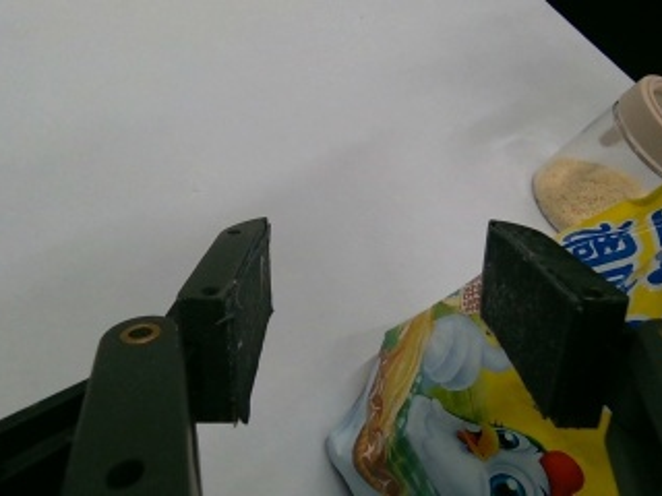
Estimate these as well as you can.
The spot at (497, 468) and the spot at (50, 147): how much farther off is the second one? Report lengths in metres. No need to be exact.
The spot at (50, 147) sits 0.09m further back.
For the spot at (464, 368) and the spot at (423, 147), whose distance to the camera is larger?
The more distant is the spot at (423, 147).
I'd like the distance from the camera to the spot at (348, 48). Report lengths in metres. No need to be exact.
The spot at (348, 48) sits about 0.34m away.
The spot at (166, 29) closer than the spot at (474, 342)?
no
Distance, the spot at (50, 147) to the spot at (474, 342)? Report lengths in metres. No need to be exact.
Looks like 0.21m.
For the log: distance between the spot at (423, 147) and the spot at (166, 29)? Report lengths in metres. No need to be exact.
Estimated: 0.19m.
